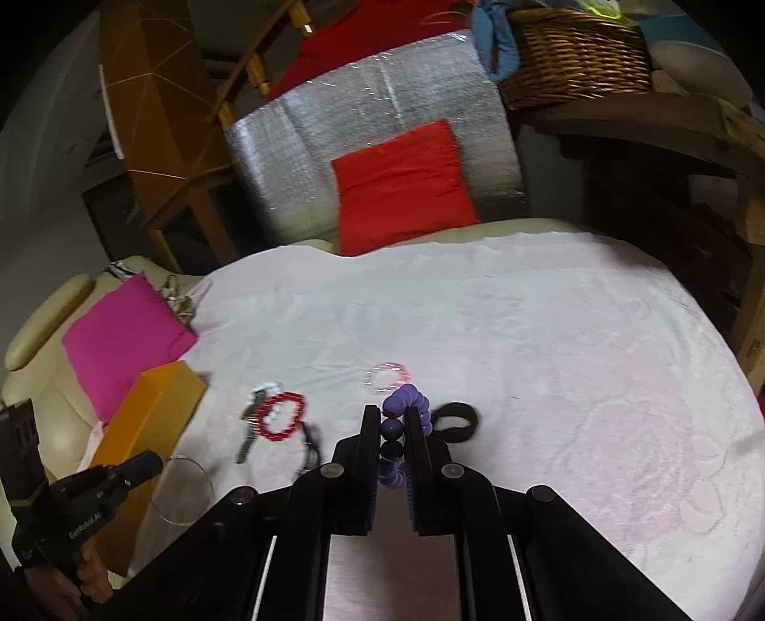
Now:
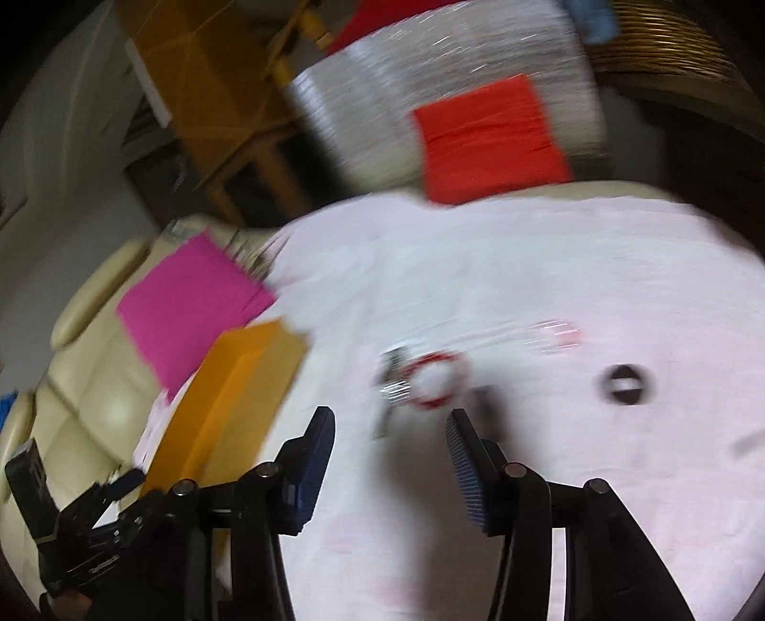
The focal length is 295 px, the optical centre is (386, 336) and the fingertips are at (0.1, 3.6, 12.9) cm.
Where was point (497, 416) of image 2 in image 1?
[318, 450]
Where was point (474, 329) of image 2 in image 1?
[321, 373]
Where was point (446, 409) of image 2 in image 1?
[283, 442]
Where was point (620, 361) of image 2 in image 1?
[452, 399]
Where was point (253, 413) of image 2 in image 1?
[154, 442]
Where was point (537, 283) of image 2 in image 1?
[390, 329]
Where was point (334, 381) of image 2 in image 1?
[218, 415]
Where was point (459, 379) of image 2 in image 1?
[295, 417]
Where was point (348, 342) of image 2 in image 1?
[234, 382]
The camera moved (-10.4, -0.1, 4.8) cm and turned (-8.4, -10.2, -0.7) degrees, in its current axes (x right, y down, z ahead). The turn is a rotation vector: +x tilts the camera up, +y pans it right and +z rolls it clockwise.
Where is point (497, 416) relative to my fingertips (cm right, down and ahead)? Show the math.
Same point in image 1: (318, 450)
Lens distortion: too large to triangulate
Estimated depth ≈ 22.2 cm
Right of the camera ≈ 9.1 cm
Down from the camera ≈ 6.6 cm
From the fingertips = (right, down, depth) − fingertips = (9.1, 6.6, 22.2) − (0.1, 3.6, 12.9) = (9.0, 3.0, 9.3) cm
Would closing now pinch that exact spot? no
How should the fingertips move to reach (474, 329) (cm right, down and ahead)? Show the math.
Same point in image 1: (321, 373)
Lens distortion: small
With the camera's turn undone = (321, 373) rotated by (8.4, 10.2, 0.7) degrees = (375, 329)
Shift in x = 375 − 474 = -99 px
Pixels from centre = 375 − 386 = -11 px
Depth = (focal length × move right − pixels from centre × move ahead) ÷ shift = (295 × (-10.4) − (-11) × 4.8) ÷ (-99) = (-3068 − (-52.8)) ÷ (-99) = -3015.2 ÷ (-99) = 30.5 cm
Right of the camera ≈ 9.3 cm
Down from the camera ≈ -0.7 cm
From the fingertips = (right, down, depth) − fingertips = (9.3, -0.7, 30.5) − (0.1, 3.6, 12.9) = (9.2, -4.3, 17.6) cm
Would closing now pinch that exact spot? no
